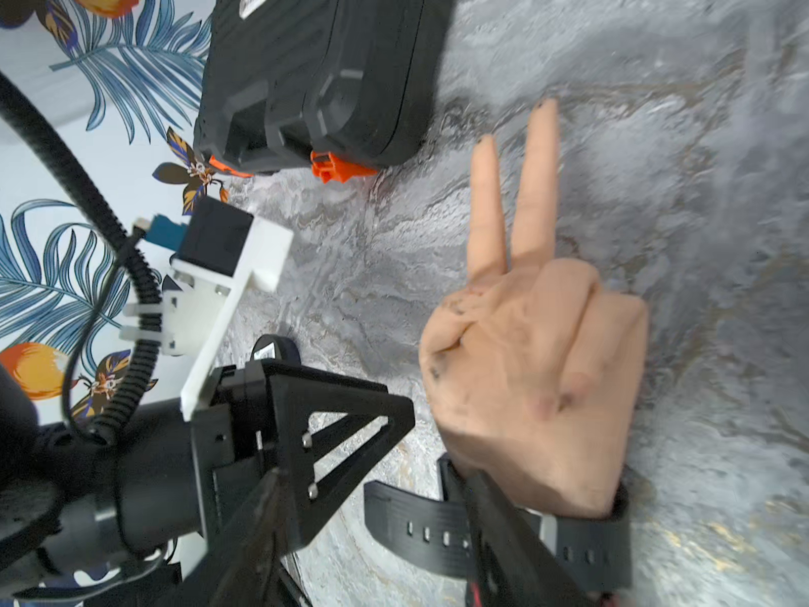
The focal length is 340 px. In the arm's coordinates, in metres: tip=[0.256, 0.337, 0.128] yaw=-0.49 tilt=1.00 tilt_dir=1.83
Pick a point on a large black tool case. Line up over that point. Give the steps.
Large black tool case: at (320, 72)
Going straight down, the gripper lands at: (496, 453)
Error right in the image ≈ -0.097 m
Error up in the image ≈ 0.214 m
Image right, in the arm's axes = (cos(yaw), sin(yaw)) = (cos(-0.49), sin(-0.49)) = (0.882, -0.471)
Image up, in the arm's axes = (-sin(yaw), cos(yaw)) = (0.471, 0.882)
Move = error right × image right + error up × image up = -0.097 × (0.882, -0.471) + 0.214 × (0.471, 0.882) = (0.015, 0.234) m
Target = tip + move = (0.256, 0.337) + (0.015, 0.234) = (0.271, 0.571) m
Distance to move = √(0.015² + 0.234²) = 0.234 m
Lined up already (within 0.02 m)? 0.234 ≥ 0.02, so no
